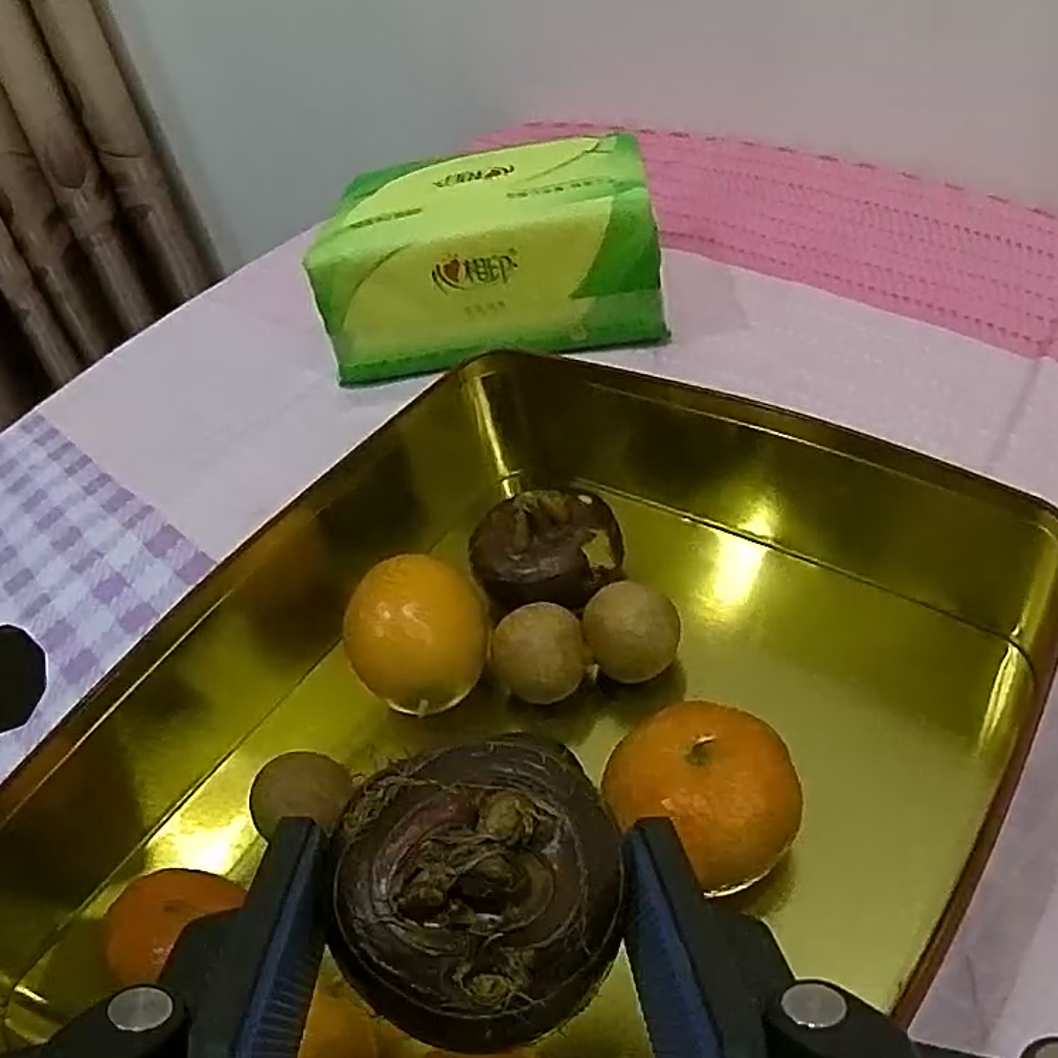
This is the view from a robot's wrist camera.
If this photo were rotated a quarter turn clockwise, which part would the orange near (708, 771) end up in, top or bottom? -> bottom
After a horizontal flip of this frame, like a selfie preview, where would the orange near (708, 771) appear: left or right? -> left
